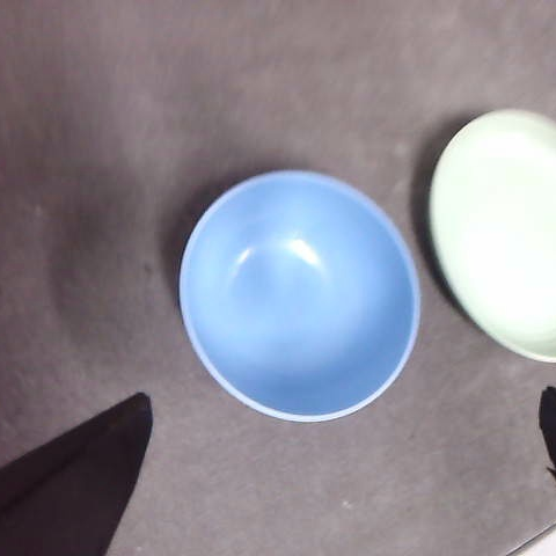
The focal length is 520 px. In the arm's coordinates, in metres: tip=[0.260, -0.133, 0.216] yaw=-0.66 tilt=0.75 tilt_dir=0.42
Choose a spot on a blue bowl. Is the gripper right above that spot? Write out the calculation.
Blue bowl: at (298, 295)
Where the gripper would land: (207, 424)
Error right in the picture ≈ 0.048 m
Error up in the picture ≈ 0.078 m
Picture right, in the arm's axes = (cos(yaw), sin(yaw)) = (cos(-0.66), sin(-0.66)) = (0.790, -0.613)
Picture up, in the arm's axes = (-sin(yaw), cos(yaw)) = (0.613, 0.790)
Move = error right × picture right + error up × picture up = 0.048 × (0.790, -0.613) + 0.078 × (0.613, 0.790) = (0.086, 0.032) m
New position = tip + move = (0.260, -0.133) + (0.086, 0.032) = (0.346, -0.101) m
Distance to move = √(0.086² + 0.032²) = 0.092 m
Lined up (within 0.02 m)? 0.092 ≥ 0.02, so no
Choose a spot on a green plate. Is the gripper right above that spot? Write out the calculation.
Green plate: at (534, 234)
Where the gripper would land: (207, 424)
Error right in the picture ≈ 0.252 m
Error up in the picture ≈ 0.150 m
Picture right, in the arm's axes = (cos(yaw), sin(yaw)) = (cos(-0.66), sin(-0.66)) = (0.790, -0.613)
Picture up, in the arm's axes = (-sin(yaw), cos(yaw)) = (0.613, 0.790)
Move = error right × picture right + error up × picture up = 0.252 × (0.790, -0.613) + 0.150 × (0.613, 0.790) = (0.291, -0.036) m
New position = tip + move = (0.260, -0.133) + (0.291, -0.036) = (0.551, -0.169) m
Distance to move = √(0.291² + (-0.036)²) = 0.293 m
Lined up (within 0.02 m)? 0.293 ≥ 0.02, so no
